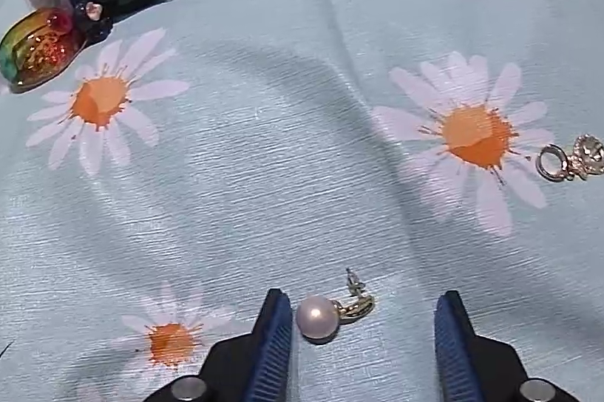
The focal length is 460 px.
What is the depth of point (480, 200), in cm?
12.5
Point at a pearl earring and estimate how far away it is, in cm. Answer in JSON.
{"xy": [318, 316], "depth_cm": 11.2}
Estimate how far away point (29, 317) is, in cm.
10.6
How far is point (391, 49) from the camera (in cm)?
15.2
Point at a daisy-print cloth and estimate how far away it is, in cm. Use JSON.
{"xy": [380, 46], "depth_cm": 15.3}
